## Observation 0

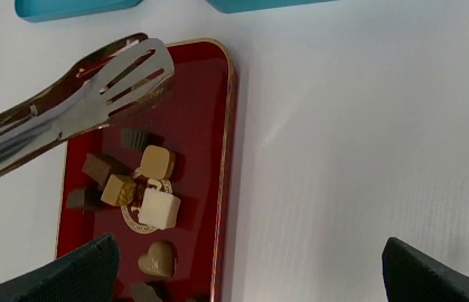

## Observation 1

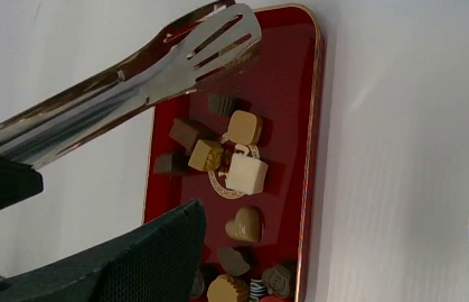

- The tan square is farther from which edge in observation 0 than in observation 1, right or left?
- Right
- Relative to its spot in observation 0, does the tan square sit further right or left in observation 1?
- Right
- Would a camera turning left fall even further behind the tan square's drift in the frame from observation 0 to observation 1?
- Yes
